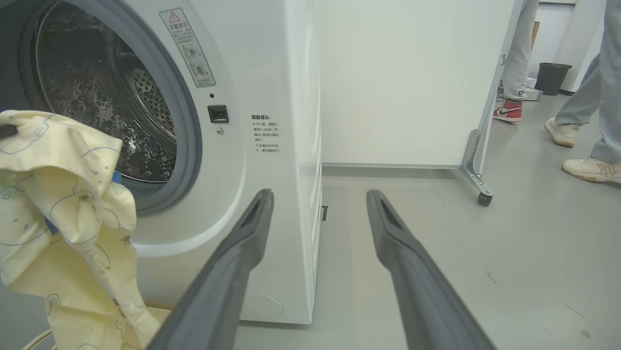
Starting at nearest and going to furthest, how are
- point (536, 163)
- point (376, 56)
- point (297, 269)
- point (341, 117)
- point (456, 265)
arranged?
point (297, 269) → point (456, 265) → point (376, 56) → point (341, 117) → point (536, 163)

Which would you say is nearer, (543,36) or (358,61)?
(358,61)

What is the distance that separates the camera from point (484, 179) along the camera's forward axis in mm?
1031

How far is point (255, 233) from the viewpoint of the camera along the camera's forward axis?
8.9 centimetres

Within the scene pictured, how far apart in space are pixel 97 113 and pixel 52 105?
105mm

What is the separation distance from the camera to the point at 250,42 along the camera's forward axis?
0.776ft

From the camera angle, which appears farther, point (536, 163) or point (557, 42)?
point (557, 42)

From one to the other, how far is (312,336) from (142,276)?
14.52 inches

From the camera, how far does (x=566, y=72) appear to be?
6.891 ft

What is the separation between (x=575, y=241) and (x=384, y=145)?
2.254 ft

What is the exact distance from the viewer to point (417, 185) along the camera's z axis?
40.06 inches

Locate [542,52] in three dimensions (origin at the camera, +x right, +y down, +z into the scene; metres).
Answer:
(2.434, -1.439, 2.352)

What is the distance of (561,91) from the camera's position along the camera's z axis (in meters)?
2.237

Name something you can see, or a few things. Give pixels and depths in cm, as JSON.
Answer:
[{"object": "dark bin", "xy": [553, 78], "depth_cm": 215.5}]

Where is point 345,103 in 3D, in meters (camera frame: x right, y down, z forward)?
(0.133, -0.322, 0.877)

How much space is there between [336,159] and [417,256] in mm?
940

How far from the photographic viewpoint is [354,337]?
51.2 cm

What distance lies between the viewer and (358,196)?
0.964 m
